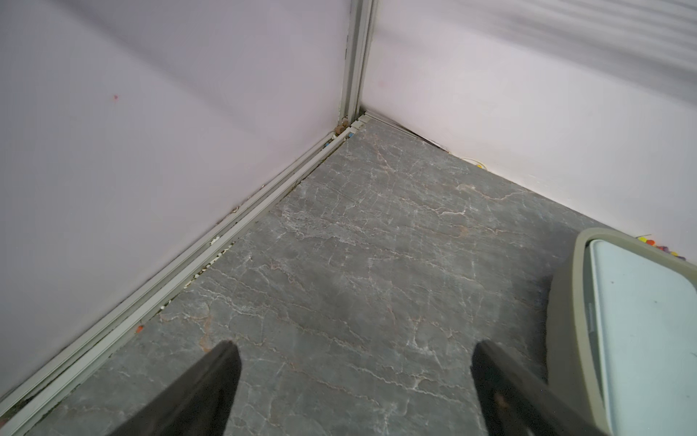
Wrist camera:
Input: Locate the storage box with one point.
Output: (x=566, y=320)
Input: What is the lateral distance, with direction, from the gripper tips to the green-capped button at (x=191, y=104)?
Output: No green-capped button in view, so I can't say.
